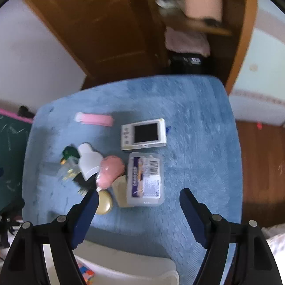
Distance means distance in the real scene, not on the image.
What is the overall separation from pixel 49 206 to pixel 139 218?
0.861 ft

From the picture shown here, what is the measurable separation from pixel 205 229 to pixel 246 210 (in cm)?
100.5

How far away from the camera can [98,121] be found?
294 mm

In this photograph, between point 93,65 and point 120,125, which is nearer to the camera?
point 120,125

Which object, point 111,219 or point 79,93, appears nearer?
point 111,219

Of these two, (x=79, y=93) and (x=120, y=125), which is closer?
(x=120, y=125)

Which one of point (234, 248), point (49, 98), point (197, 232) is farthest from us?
point (49, 98)

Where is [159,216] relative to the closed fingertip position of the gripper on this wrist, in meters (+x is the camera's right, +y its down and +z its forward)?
(0.034, 0.085, 0.094)

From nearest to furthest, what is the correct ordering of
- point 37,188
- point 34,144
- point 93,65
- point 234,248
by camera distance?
point 234,248
point 37,188
point 34,144
point 93,65

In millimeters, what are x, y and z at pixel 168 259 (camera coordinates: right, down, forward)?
(50, 216, 180)

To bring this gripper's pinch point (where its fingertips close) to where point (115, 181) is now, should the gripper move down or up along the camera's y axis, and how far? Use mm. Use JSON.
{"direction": "down", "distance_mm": 23}

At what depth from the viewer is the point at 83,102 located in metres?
0.356

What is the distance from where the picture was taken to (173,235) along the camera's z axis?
20.1cm

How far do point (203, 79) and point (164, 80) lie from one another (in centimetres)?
10.1

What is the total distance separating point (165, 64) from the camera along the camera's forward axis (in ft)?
3.756

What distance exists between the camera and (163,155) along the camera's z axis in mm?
254

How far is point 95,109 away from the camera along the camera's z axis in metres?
0.334

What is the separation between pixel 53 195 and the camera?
285mm

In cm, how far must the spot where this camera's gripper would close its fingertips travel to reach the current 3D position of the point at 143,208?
12.9

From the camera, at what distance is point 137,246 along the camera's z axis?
20.7 centimetres

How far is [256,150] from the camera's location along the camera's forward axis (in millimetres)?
760

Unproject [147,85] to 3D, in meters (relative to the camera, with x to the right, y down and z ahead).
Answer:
(0.012, -0.144, 0.318)

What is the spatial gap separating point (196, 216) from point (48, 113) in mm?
514

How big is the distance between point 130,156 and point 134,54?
1.193 metres

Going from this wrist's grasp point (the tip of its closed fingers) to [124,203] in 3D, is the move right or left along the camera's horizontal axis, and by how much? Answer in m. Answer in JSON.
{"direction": "left", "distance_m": 0.030}

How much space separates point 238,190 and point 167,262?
188 millimetres

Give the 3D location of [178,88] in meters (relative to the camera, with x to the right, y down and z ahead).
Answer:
(0.086, -0.129, 0.295)
